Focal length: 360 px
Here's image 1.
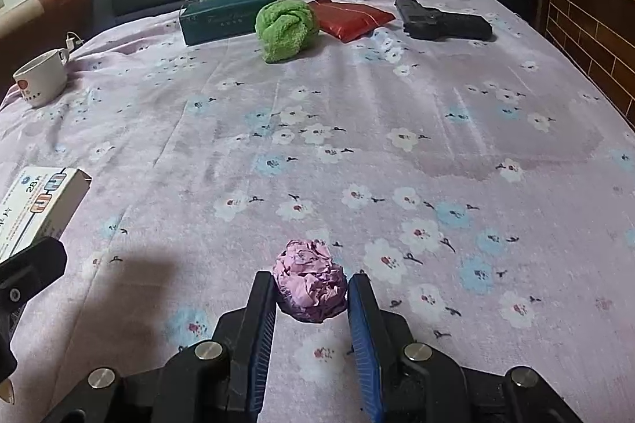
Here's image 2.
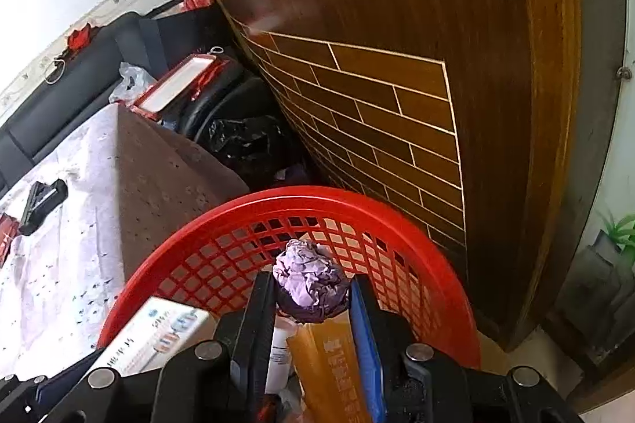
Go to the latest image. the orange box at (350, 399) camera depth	16 cm
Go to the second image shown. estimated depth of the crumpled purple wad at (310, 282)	11 cm
